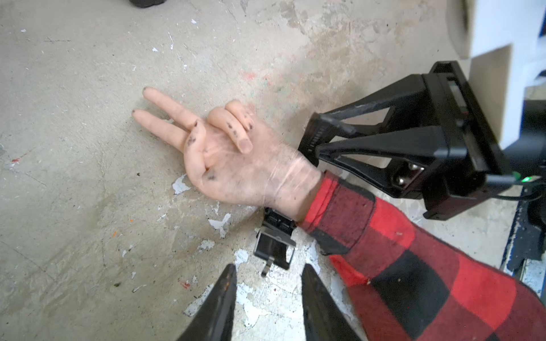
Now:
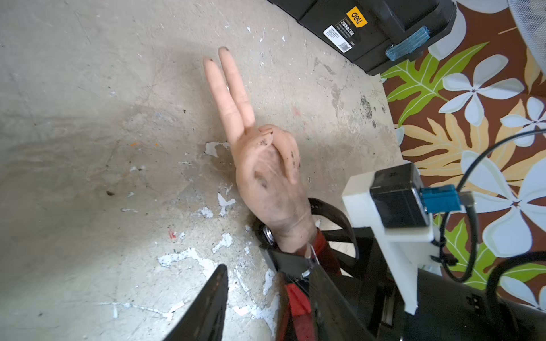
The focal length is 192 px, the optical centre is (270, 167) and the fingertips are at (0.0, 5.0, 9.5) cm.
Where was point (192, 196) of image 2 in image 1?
[185, 240]
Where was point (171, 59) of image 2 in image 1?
[105, 142]
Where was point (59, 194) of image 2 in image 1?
[84, 309]
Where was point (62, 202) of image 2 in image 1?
[90, 313]
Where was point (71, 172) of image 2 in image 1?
[83, 287]
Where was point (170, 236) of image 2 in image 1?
[184, 286]
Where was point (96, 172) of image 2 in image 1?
[100, 275]
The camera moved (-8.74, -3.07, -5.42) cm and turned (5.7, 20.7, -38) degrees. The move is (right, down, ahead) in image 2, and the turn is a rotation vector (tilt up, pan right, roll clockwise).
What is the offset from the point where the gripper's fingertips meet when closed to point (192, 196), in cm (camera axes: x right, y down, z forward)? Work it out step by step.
In image 1: (185, 240)
Lens distortion: small
Corrected for the turn = (185, 240) rotated by (-5.7, -20.7, 38) degrees = (31, 167)
Shift in x = 31 − 192 = -161 px
Pixels from centre = 31 − 270 = -239 px
Depth = (focal length × move right − pixels from centre × move ahead) / shift = (192 × (-8.74) − (-239) × (-5.42)) / (-161) = (-1678.08 − 1295.38) / (-161) = -2973.46 / (-161) = 18.5 cm
Right of the camera ≈ -7.6 cm
Down from the camera ≈ 2.6 cm
Offset = (right, down, depth) − fingertips = (-7.6, 2.6, 18.5) − (0.0, 5.0, 9.5) = (-7.6, -2.4, 9.0) cm
Between the fingers? no
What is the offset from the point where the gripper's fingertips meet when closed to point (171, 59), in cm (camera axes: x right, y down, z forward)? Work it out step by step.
In image 1: (105, 142)
Lens distortion: small
Corrected for the turn = (105, 142) rotated by (-5.7, -20.7, 38) degrees = (23, -12)
Shift in x = 23 − 171 = -148 px
Pixels from centre = 23 − 270 = -247 px
Depth = (focal length × move right − pixels from centre × move ahead) / shift = (192 × (-8.74) − (-247) × (-5.42)) / (-148) = (-1678.08 − 1338.74) / (-148) = -3016.82 / (-148) = 20.4 cm
Right of the camera ≈ -10.6 cm
Down from the camera ≈ -10.8 cm
Offset = (right, down, depth) − fingertips = (-10.6, -10.8, 20.4) − (0.0, 5.0, 9.5) = (-10.6, -15.8, 10.9) cm
Between the fingers? no
